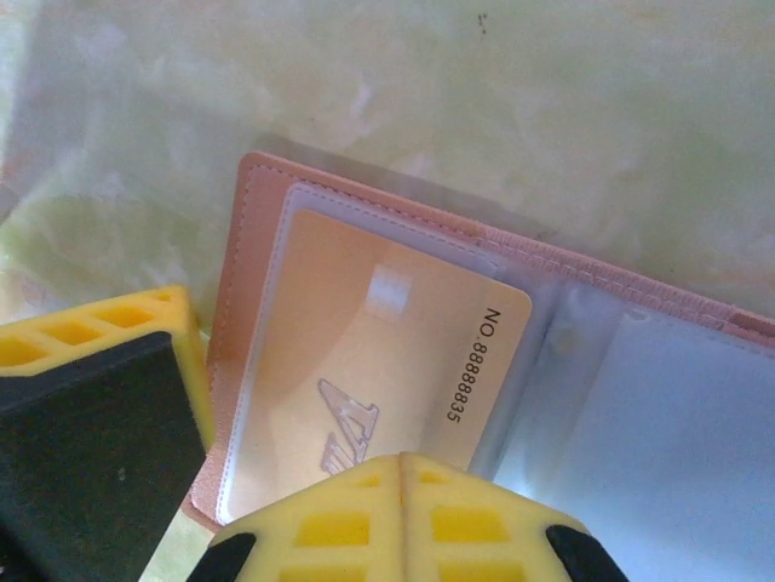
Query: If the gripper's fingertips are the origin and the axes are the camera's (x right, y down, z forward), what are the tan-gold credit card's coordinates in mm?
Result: -2, -26, 7
